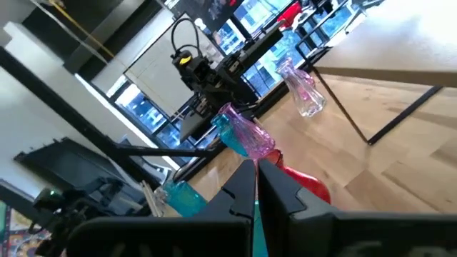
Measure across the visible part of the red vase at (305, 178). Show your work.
True size ≈ 9.9 cm
Endpoints: (270, 152), (330, 197)
Size in pixels = √((330 − 270)² + (197 − 152)²) = 75 px
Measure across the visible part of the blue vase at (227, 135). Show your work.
True size ≈ 11.0 cm
Endpoints: (216, 115), (237, 153)
Size in pixels = √((237 − 216)² + (153 − 115)²) = 43 px
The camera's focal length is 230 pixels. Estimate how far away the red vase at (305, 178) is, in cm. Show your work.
Depth = focal length × true size ÷ size in pixels = 230 × 9.9 ÷ 75 = 30.4 cm
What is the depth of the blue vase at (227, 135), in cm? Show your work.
Depth = focal length × true size ÷ size in pixels = 230 × 11.0 ÷ 43 = 58.8 cm
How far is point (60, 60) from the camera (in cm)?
334.6
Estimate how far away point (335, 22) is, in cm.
347.8
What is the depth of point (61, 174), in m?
2.715
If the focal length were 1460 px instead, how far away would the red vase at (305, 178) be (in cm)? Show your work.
Depth = focal length × true size ÷ size in pixels = 1460 × 9.9 ÷ 75 = 192.7 cm
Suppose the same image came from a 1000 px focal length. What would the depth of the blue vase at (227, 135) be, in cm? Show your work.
Depth = focal length × true size ÷ size in pixels = 1000 × 11.0 ÷ 43 = 255.8 cm
